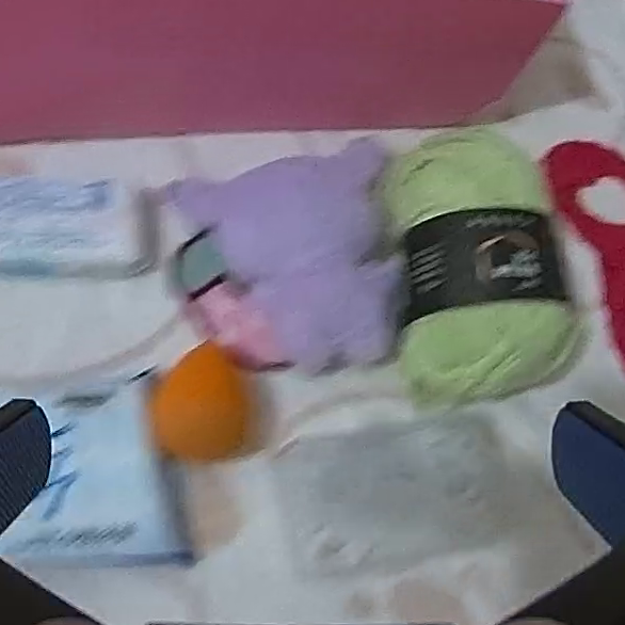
- the orange egg-shaped sponge measured width: 44 millimeters
- measured depth of the blue-white packet at (x=107, y=506): 327 millimeters
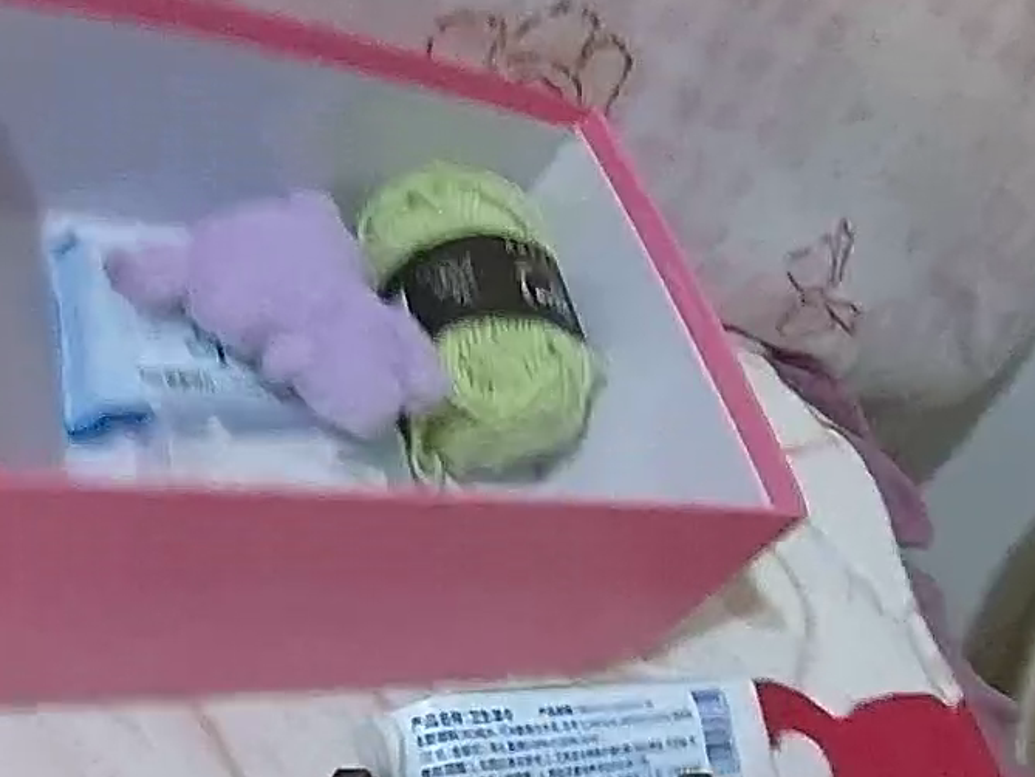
- measured depth of the pink box: 350 millimeters
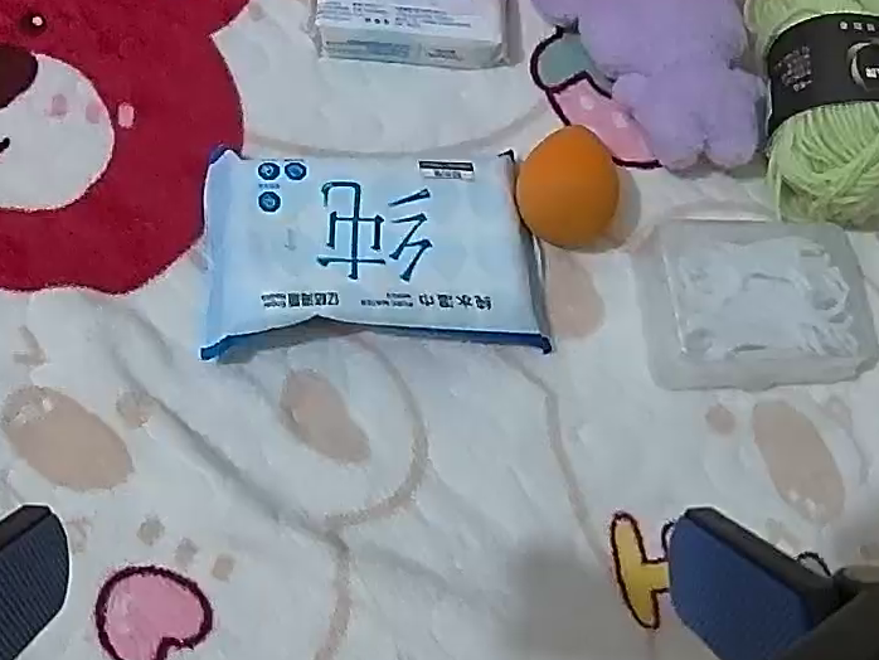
- measured depth of the purple plush: 374 millimeters
